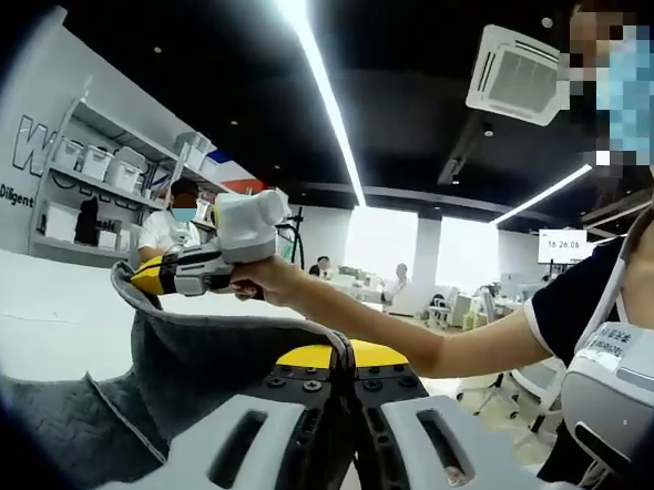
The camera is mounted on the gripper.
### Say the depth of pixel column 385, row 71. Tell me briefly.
6 feet from the camera.

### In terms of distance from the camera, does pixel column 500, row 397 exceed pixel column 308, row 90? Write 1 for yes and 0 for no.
0

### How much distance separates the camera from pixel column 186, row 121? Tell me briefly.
Looks like 9 feet.

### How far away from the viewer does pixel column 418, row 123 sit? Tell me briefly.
Somewhere near 8 feet.

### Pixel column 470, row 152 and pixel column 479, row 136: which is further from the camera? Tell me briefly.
Pixel column 470, row 152, by depth.

